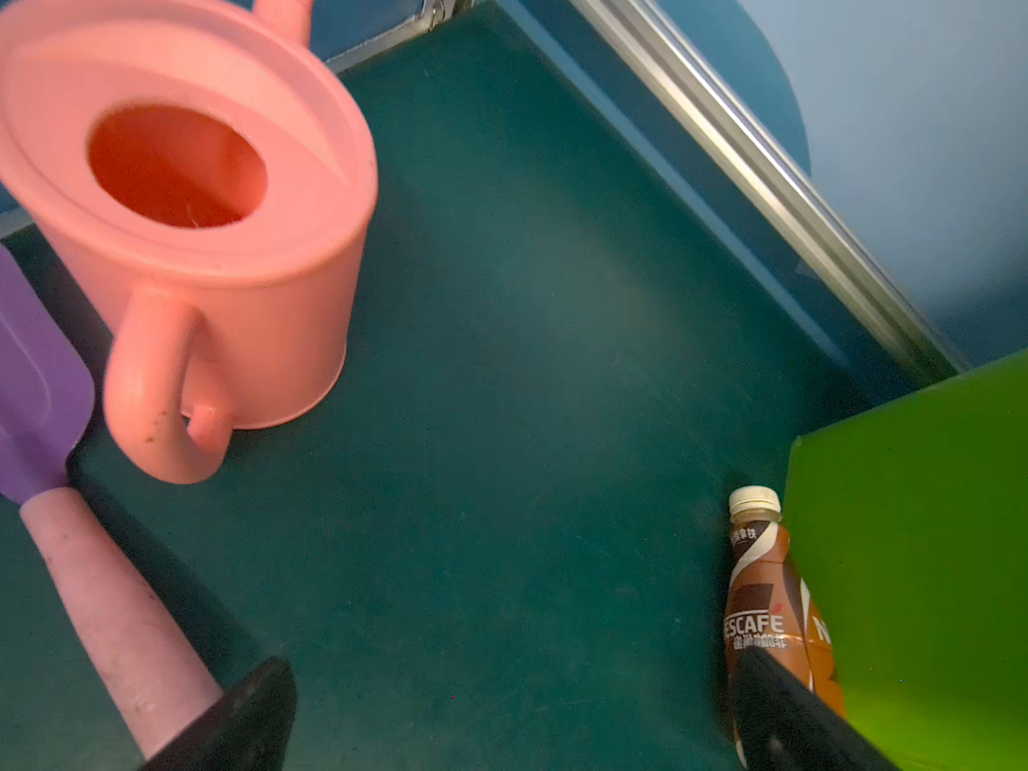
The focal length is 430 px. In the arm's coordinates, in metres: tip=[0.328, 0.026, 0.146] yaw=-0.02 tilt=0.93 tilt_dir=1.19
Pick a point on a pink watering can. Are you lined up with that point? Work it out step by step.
Pink watering can: at (167, 130)
Going straight down, the gripper lands at: (384, 644)
Offset right in the picture ≈ -0.097 m
Offset up in the picture ≈ 0.134 m
Picture right, in the arm's axes = (cos(yaw), sin(yaw)) = (cos(-0.02), sin(-0.02)) = (1.000, -0.020)
Picture up, in the arm's axes = (-sin(yaw), cos(yaw)) = (0.020, 1.000)
Move = offset right × picture right + offset up × picture up = -0.097 × (1.000, -0.020) + 0.134 × (0.020, 1.000) = (-0.094, 0.136) m
New position = tip + move = (0.328, 0.026) + (-0.094, 0.136) = (0.234, 0.162) m
Length of the move = √((-0.094)² + 0.136²) = 0.165 m
Lined up (within 0.02 m)? 0.165 ≥ 0.02, so no
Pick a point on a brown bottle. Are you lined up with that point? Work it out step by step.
Brown bottle: at (771, 619)
Going straight down, the gripper lands at: (384, 644)
Offset right in the picture ≈ 0.213 m
Offset up in the picture ≈ 0.007 m
Picture right, in the arm's axes = (cos(yaw), sin(yaw)) = (cos(-0.02), sin(-0.02)) = (1.000, -0.020)
Picture up, in the arm's axes = (-sin(yaw), cos(yaw)) = (0.020, 1.000)
Move = offset right × picture right + offset up × picture up = 0.213 × (1.000, -0.020) + 0.007 × (0.020, 1.000) = (0.213, 0.003) m
New position = tip + move = (0.328, 0.026) + (0.213, 0.003) = (0.541, 0.029) m
Length of the move = √(0.213² + 0.003²) = 0.213 m
Lined up (within 0.02 m)? 0.213 ≥ 0.02, so no
